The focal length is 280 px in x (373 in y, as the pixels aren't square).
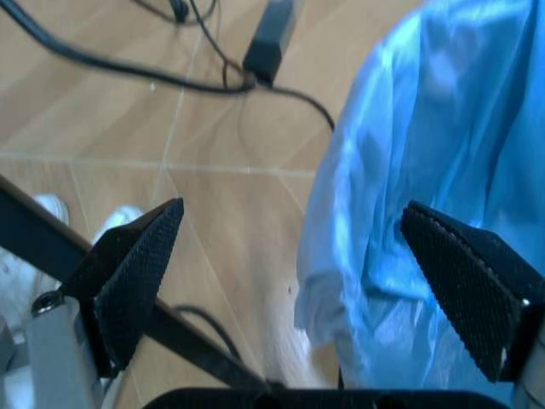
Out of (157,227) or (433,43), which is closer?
(157,227)

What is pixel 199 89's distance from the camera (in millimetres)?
494

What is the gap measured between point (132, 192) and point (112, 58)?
266 millimetres

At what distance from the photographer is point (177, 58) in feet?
1.757

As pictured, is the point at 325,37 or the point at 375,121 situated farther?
the point at 325,37

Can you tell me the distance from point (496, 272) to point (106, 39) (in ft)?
2.411

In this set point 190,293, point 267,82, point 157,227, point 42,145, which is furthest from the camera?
point 42,145

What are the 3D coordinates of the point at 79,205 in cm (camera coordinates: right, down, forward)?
(-33.5, 0.2, 47.8)

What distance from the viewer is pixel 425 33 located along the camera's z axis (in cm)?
15.1

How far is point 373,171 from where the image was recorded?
0.152m

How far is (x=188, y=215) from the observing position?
0.412 metres

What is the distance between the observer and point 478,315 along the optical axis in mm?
81

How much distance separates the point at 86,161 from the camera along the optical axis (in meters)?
0.504

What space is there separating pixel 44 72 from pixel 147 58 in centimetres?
27.2

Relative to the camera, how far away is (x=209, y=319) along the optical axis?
0.358 metres

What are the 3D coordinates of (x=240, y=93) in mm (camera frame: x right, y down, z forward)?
(-52, -141, 469)

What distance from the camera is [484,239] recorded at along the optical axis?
8.8 centimetres

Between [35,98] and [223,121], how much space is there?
1.524 ft

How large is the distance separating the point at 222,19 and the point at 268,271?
398mm

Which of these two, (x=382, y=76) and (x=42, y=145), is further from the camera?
(x=42, y=145)

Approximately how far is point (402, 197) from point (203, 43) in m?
0.435

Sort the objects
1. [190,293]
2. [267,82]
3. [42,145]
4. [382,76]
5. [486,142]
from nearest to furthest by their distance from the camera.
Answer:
[382,76], [486,142], [190,293], [267,82], [42,145]

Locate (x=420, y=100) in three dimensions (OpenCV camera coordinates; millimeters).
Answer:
(102, -54, 189)
